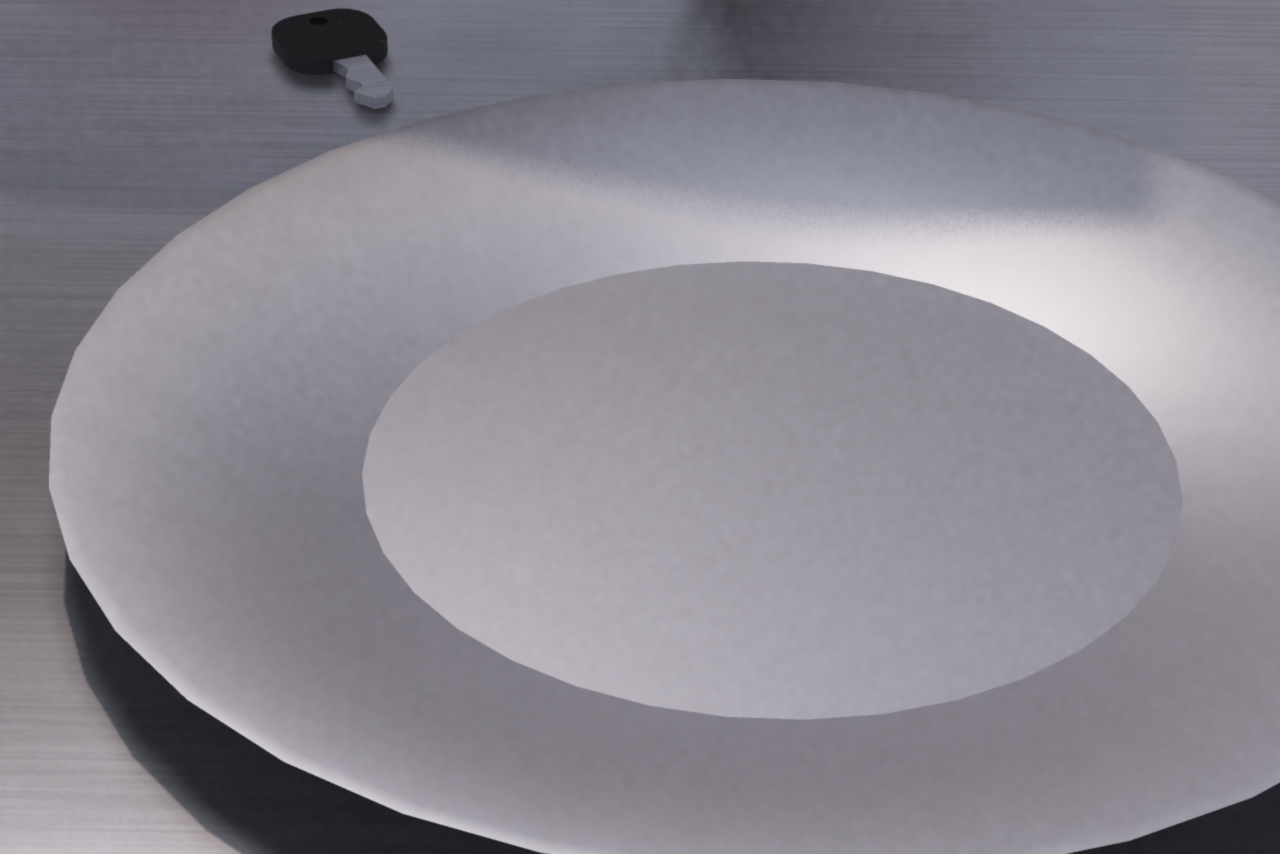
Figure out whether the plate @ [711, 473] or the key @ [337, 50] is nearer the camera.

the plate

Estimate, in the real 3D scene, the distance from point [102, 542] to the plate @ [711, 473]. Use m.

0.107 m

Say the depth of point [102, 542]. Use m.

0.529 m

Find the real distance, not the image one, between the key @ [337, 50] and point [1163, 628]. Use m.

0.257 m

